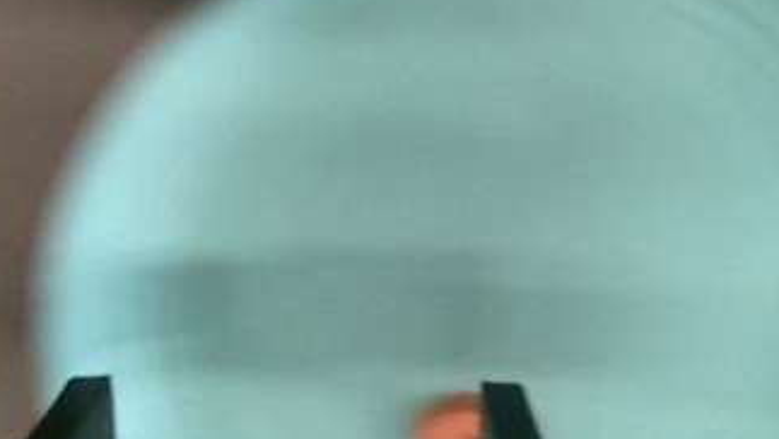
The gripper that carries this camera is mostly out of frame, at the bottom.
Question: Find the offset of the green plate at <551, 131> from the fingertip point, expressed in the gripper frame.
1. left by 52mm; down by 45mm; forward by 44mm
2. right by 52mm; down by 45mm; forward by 44mm
3. right by 52mm; up by 45mm; forward by 44mm
4. left by 52mm; up by 45mm; forward by 44mm
Answer: 3

